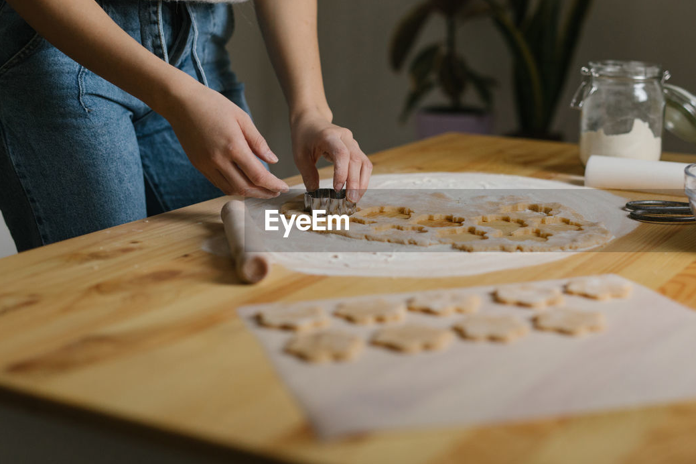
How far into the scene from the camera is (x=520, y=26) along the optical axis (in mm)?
2586

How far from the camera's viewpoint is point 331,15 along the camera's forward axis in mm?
3165

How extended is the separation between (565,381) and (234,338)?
0.82 feet

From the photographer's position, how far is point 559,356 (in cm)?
52

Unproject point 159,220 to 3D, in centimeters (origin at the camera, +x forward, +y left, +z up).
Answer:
(93, 24, 1)

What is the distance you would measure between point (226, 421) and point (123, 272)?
13.2 inches

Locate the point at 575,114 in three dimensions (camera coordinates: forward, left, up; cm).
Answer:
(269, -85, 44)

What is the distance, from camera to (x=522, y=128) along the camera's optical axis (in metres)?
2.58

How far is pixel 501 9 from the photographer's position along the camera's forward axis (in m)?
2.45

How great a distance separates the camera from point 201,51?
1.13 m

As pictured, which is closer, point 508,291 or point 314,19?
point 508,291

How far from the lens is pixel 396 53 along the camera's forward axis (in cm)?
278

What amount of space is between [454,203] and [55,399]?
0.63 meters

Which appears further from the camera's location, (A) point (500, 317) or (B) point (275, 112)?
(B) point (275, 112)

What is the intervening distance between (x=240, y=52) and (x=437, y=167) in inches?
68.9

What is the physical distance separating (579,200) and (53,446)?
77cm

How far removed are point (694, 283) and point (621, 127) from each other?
0.57 meters

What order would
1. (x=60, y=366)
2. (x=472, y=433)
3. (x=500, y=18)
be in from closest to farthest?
1. (x=472, y=433)
2. (x=60, y=366)
3. (x=500, y=18)

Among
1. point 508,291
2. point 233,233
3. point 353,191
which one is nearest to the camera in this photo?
point 508,291

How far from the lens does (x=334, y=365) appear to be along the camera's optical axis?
51cm

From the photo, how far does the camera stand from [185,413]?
45 cm

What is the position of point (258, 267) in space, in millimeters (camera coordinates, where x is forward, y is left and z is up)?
(694, 85, -33)

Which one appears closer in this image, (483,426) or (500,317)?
(483,426)
